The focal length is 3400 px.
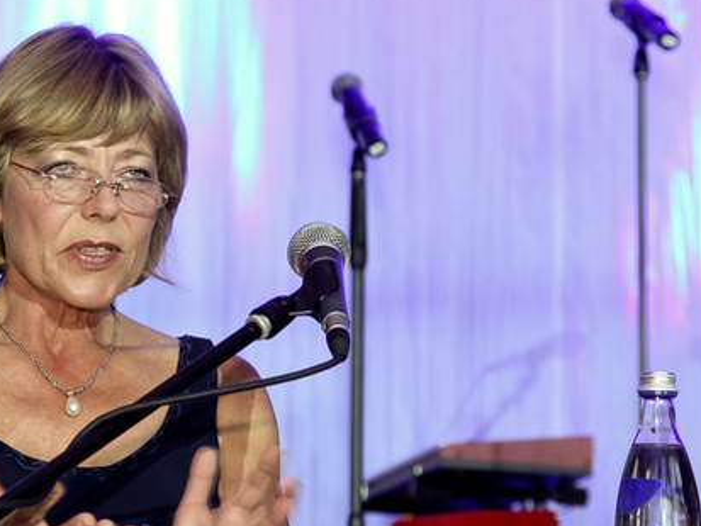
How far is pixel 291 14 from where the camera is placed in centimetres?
941

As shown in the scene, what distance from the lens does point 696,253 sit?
952 cm

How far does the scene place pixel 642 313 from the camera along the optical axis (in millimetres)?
7769

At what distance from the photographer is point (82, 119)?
4.01 metres

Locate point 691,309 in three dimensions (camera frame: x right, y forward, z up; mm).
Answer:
(947, 9499, -130)

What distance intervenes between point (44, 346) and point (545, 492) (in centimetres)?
345

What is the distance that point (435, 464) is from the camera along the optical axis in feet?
23.5

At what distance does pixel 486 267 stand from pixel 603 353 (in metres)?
0.40

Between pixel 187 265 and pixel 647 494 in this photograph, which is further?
pixel 187 265

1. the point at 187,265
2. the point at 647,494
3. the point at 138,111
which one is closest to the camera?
the point at 647,494

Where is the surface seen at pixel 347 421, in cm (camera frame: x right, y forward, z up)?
(-1, 929, -43)

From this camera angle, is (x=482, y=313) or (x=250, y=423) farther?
(x=482, y=313)

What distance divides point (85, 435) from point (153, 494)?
1354 millimetres

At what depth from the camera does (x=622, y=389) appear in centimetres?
943

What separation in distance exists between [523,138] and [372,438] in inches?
37.7

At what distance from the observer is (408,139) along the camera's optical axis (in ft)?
31.1

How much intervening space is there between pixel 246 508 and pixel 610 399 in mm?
6639

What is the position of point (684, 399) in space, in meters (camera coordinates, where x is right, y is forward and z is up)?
(0.92, 9.45, -0.38)

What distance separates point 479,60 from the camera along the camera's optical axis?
9580 millimetres

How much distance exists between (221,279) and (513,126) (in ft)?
3.16

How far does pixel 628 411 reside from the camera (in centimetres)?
937

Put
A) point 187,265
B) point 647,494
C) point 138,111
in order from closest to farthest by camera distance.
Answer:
point 647,494 → point 138,111 → point 187,265

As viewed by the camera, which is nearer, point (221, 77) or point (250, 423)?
point (250, 423)
